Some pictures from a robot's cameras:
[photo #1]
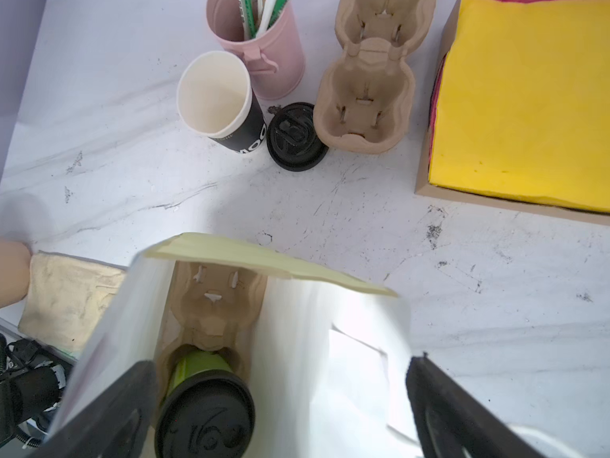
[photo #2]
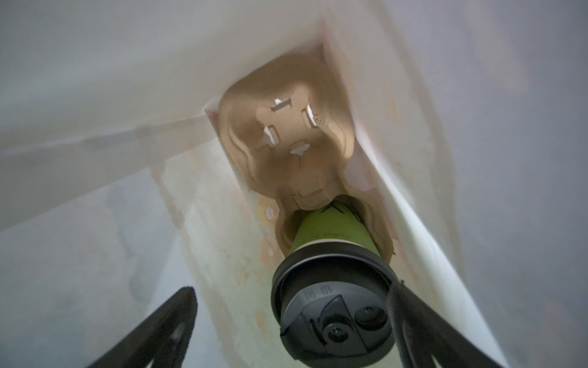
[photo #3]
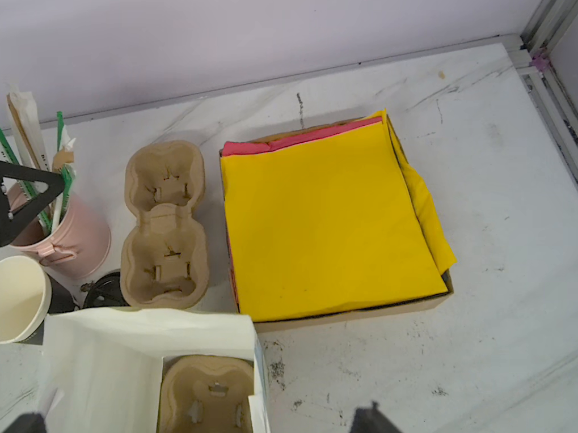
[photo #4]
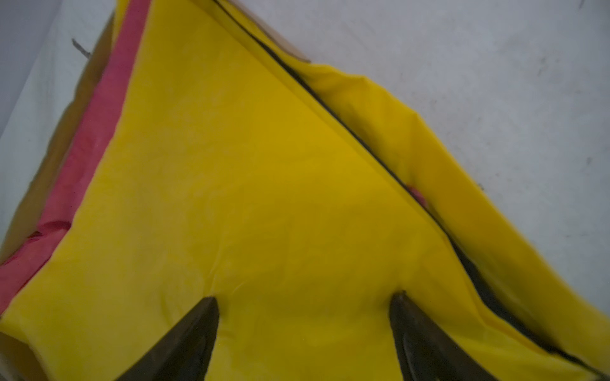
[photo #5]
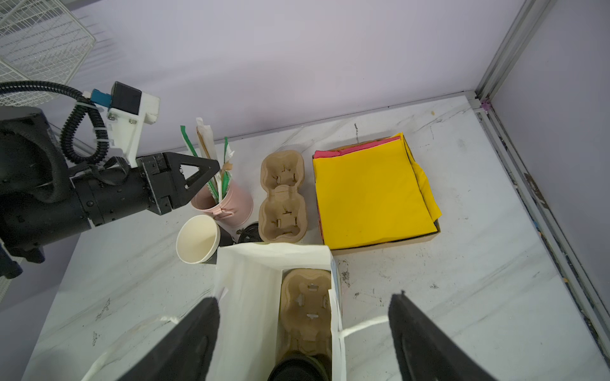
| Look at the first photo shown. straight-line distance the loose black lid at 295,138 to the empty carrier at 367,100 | 10.2 centimetres |
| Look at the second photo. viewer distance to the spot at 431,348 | 6.9 centimetres |
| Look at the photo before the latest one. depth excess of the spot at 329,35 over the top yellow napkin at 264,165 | 2.9 centimetres |
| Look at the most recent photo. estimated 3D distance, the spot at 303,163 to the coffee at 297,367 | 34.7 centimetres |
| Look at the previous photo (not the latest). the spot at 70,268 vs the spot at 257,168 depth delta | 2.7 centimetres |
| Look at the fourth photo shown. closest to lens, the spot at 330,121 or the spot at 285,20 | The spot at 330,121 |
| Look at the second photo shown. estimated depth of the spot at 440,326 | 6.7 centimetres |
